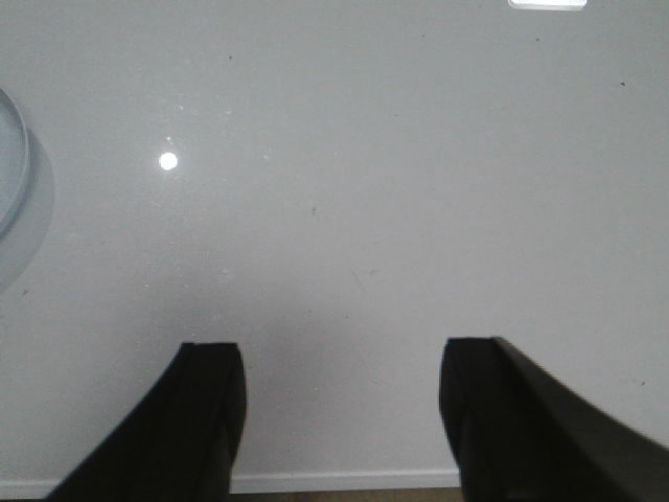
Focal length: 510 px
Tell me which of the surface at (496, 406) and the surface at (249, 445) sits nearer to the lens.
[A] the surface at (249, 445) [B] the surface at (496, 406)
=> B
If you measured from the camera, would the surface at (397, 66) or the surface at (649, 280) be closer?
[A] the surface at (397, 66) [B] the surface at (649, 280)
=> B
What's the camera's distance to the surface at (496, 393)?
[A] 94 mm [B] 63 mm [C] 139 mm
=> A
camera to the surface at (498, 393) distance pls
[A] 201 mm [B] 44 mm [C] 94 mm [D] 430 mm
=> C
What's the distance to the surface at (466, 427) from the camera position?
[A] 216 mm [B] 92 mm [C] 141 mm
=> B
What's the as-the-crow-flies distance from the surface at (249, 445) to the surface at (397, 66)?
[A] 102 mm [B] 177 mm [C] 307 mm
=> C
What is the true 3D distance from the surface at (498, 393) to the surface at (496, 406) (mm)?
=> 4 mm
